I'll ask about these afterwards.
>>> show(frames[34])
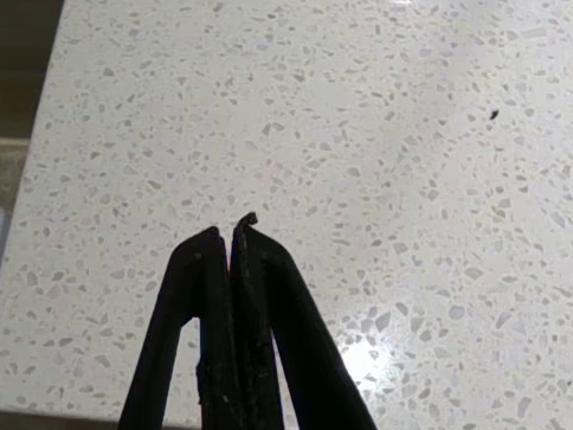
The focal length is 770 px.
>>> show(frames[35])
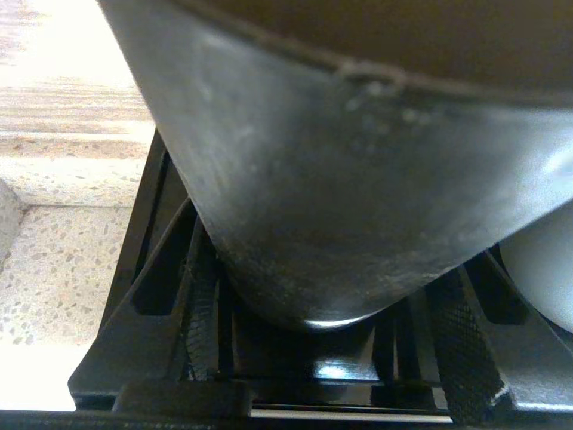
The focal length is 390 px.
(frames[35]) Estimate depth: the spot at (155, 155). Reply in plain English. It's about 6.2 inches away.
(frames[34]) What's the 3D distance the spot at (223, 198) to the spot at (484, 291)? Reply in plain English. Roughly 4.0 inches in a straight line.
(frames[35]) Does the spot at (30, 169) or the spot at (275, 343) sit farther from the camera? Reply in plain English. My answer is the spot at (30, 169).
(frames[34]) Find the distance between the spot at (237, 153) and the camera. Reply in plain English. 12.3 inches or so.
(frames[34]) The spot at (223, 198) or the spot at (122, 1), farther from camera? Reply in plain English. the spot at (122, 1)
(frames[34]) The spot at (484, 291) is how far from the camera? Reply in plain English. Approximately 11.4 inches.
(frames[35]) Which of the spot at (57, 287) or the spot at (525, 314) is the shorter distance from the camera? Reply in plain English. The spot at (525, 314) sits closer.
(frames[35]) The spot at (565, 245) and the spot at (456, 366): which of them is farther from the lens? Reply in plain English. The spot at (565, 245) is the more distant one.
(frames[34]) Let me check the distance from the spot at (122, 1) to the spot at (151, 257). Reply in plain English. About 5.3 inches.
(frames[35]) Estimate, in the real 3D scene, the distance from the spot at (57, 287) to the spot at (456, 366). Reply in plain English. Roughly 7.7 inches in a straight line.
